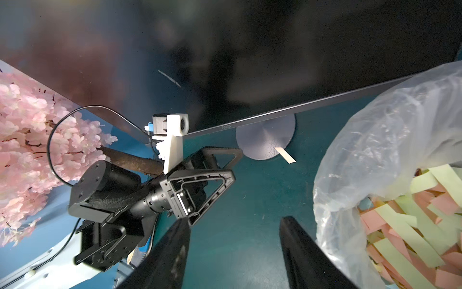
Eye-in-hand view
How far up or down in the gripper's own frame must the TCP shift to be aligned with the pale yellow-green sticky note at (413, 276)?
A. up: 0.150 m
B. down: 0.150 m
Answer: B
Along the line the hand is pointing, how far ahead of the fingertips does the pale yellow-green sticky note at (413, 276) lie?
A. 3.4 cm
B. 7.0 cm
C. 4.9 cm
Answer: C
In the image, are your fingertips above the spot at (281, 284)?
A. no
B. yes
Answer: B
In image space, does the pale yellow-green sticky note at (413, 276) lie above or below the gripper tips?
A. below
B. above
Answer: A
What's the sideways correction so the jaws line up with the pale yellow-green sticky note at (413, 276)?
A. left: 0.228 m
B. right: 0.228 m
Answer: B
